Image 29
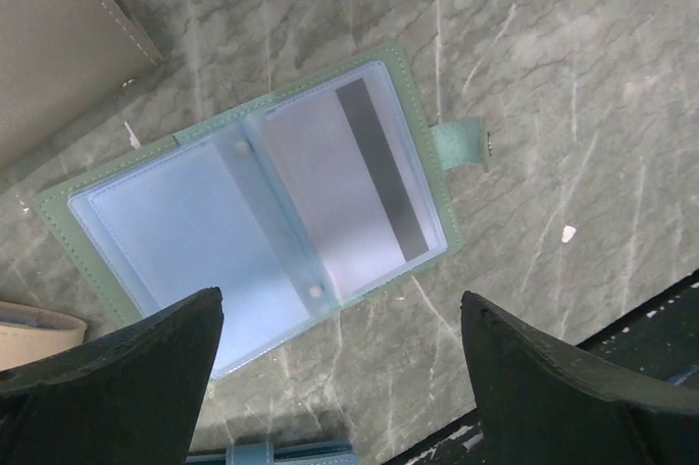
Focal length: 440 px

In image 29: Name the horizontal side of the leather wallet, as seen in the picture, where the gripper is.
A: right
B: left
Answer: A
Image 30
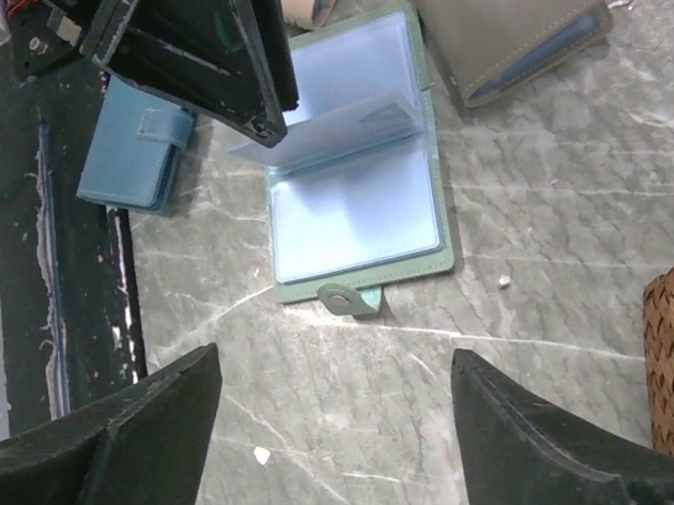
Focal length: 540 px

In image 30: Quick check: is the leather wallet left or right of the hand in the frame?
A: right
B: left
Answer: A
